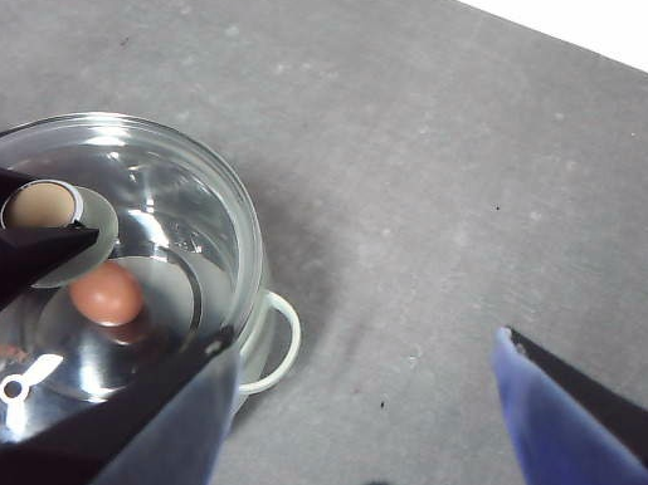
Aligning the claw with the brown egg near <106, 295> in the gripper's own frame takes 18.7 centimetres left and 11.8 centimetres down.
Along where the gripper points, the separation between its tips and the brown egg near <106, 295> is 24.7 centimetres.
